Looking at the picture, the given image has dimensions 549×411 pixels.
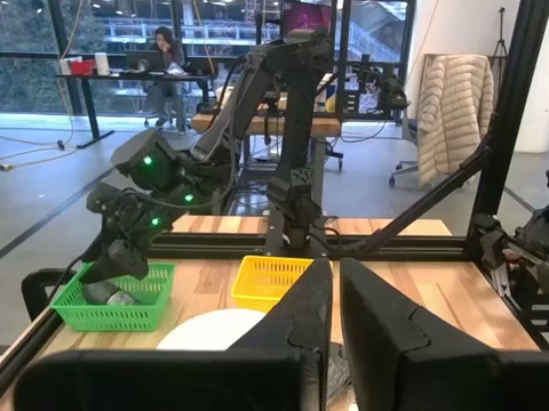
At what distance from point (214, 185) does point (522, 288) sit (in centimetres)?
66.2

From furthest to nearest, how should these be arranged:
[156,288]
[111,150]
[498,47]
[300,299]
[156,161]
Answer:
1. [111,150]
2. [498,47]
3. [156,288]
4. [156,161]
5. [300,299]

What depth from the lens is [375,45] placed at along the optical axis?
12.519ft

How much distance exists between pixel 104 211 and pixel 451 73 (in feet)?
9.454

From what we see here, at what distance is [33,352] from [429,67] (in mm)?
3063

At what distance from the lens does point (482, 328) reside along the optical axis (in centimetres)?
55.2

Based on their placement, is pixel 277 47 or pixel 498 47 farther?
pixel 498 47

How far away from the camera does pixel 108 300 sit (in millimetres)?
587

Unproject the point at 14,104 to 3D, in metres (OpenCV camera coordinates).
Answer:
(-3.111, -1.216, 4.693)

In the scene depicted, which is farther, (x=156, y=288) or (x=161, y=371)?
(x=156, y=288)

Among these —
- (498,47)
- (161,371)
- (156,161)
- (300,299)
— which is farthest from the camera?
(498,47)

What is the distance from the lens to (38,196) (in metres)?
3.073

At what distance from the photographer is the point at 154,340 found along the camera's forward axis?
0.555 meters

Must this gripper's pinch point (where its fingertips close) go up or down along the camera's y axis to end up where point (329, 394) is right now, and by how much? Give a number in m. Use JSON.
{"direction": "down", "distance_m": 0.211}

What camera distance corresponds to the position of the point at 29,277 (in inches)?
24.96

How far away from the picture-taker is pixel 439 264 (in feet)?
2.348

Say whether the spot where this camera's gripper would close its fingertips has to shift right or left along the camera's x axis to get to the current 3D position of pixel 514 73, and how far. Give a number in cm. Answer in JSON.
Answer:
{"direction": "right", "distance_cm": 37.2}

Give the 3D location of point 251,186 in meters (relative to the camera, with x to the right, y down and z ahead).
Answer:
(-0.169, -0.141, 2.809)

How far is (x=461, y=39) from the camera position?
11.721 feet

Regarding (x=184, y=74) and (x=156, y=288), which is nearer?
(x=156, y=288)

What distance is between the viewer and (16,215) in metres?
2.790

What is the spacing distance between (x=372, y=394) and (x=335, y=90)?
2205 millimetres

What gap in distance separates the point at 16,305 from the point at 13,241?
2.373ft

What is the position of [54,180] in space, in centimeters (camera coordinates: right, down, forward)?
(-190.6, -21.4, 337.1)

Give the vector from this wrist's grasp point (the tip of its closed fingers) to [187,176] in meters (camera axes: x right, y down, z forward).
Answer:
(-0.145, -0.062, 0.441)

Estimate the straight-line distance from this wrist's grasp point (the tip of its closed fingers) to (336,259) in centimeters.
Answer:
64.3

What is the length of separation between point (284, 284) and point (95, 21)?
4.563 m
